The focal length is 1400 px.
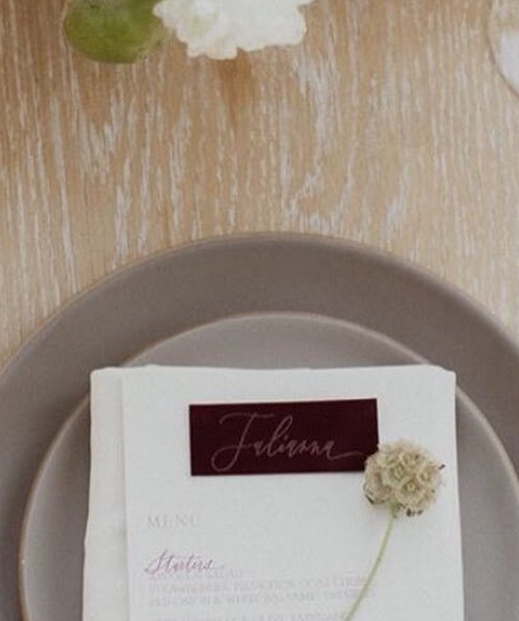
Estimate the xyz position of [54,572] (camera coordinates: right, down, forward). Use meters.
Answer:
(-0.10, 0.13, 0.70)

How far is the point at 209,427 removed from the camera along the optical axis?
703 mm

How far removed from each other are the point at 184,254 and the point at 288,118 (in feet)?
0.37

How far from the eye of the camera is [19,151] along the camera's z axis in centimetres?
80

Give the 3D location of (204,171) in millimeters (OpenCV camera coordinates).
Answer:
(-31, -79, 791)

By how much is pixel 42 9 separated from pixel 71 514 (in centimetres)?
29

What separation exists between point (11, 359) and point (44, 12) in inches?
8.3

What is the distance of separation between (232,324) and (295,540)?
116 millimetres

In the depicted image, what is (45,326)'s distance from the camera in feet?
2.40

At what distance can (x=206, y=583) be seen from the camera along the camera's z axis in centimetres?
69

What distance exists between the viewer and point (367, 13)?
2.66 feet

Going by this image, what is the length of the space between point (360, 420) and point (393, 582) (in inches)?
3.2

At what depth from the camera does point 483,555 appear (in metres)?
0.71

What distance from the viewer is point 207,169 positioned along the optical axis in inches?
31.1

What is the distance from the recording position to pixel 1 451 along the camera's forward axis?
0.73 metres

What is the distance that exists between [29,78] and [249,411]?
0.80 feet

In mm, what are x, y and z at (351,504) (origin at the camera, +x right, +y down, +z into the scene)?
(46, 97, 694)

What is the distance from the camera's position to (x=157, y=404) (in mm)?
704
